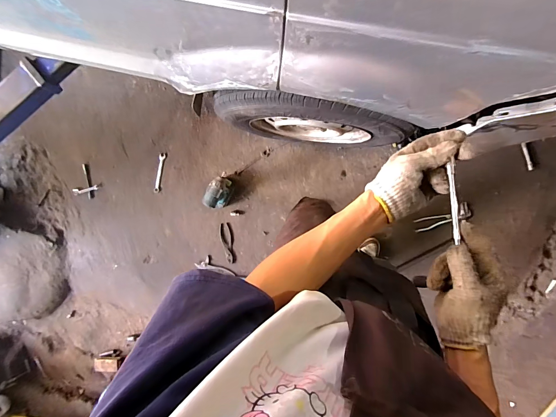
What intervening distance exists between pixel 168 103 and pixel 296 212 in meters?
1.062

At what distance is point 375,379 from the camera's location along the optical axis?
0.265m

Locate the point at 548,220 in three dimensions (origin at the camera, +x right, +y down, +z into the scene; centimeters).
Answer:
(127.9, 5.7, 149.5)

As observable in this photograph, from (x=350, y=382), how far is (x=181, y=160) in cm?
139.8

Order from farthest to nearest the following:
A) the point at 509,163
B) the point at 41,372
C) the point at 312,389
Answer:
1. the point at 41,372
2. the point at 509,163
3. the point at 312,389

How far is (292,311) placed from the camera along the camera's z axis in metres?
0.296

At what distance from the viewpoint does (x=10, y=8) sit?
50.8 centimetres

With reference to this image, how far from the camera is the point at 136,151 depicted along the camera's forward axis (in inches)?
60.12

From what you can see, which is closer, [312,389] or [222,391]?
[222,391]

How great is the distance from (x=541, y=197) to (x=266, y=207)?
129.6cm

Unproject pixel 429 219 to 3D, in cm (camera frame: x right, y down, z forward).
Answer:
(73.3, 5.4, 149.8)

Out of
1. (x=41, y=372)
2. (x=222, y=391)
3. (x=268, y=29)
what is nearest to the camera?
(x=222, y=391)

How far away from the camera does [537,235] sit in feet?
4.894

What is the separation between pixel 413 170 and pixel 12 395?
2336 mm

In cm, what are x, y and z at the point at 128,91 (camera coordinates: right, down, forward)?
(-76.9, -59.7, 150.0)

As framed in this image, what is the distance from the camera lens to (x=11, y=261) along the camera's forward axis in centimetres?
158.3

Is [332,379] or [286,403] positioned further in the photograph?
[332,379]

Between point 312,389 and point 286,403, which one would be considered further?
point 312,389

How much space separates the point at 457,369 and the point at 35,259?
6.492ft

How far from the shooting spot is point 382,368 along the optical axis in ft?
0.920

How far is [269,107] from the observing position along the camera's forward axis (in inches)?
29.89

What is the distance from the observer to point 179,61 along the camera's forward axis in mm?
596

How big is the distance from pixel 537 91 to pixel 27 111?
5.291 feet
